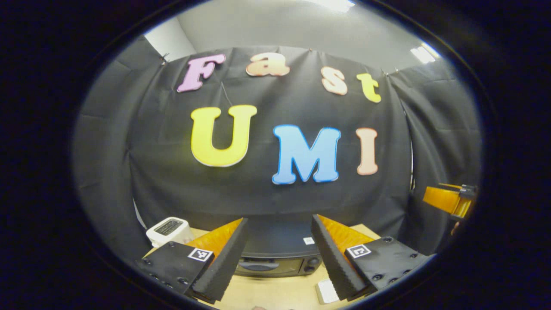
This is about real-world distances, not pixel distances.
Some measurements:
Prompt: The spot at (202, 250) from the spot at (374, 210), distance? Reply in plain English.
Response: It comes to 84.7 cm.

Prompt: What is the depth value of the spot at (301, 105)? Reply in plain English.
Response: Its depth is about 53.3 cm.

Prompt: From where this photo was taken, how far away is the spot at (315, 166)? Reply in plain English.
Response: The depth is 56.8 cm.

